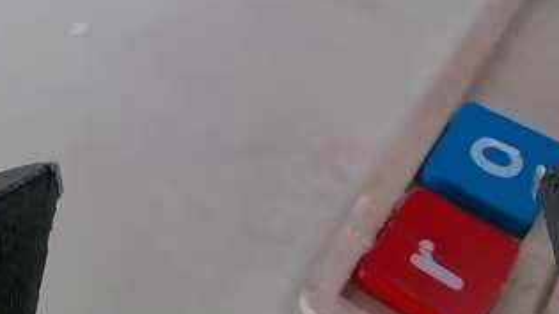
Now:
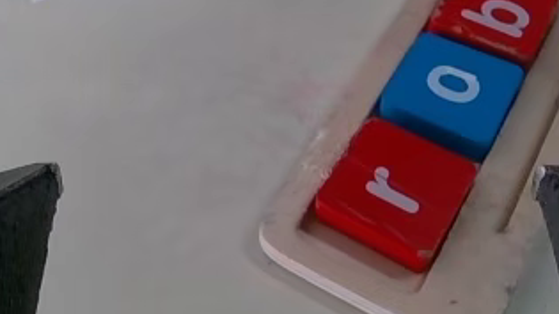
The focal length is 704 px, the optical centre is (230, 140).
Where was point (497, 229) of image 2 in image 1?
[536, 310]
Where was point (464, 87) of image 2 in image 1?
[507, 162]
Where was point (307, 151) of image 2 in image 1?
[349, 215]
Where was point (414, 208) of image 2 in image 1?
[458, 285]
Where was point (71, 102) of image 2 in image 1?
[111, 144]
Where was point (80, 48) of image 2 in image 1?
[121, 88]
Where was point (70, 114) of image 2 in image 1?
[109, 157]
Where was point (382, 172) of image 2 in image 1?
[426, 245]
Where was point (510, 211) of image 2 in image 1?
[549, 292]
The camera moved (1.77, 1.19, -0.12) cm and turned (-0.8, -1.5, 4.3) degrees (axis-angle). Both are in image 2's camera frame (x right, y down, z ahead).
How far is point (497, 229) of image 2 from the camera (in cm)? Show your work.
Same point in image 1: (536, 310)
Lens distortion: small
With the camera's turn undone = (536, 310) rotated by (0.8, 1.5, -4.3) degrees = (569, 277)
Disparity in x = 569 − 497 = 72 px
Pixels from centre = 569 − 230 = 339 px
Depth = (focal length × move right − pixels from centre × move ahead) / disparity = (704 × 1.77 − 339 × (-0.12)) / 72 = (1246.08 − (-40.68)) / 72 = 1286.76 / 72 = 17.9 cm
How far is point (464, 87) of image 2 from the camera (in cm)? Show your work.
Same point in image 1: (507, 162)
Lens distortion: small
With the camera's turn undone = (507, 162) rotated by (0.8, 1.5, -4.3) degrees = (529, 131)
Disparity in x = 529 − 464 = 65 px
Pixels from centre = 529 − 230 = 299 px
Depth = (focal length × move right − pixels from centre × move ahead) / disparity = (704 × 1.77 − 299 × (-0.12)) / 65 = (1246.08 − (-35.88)) / 65 = 1281.96 / 65 = 19.7 cm
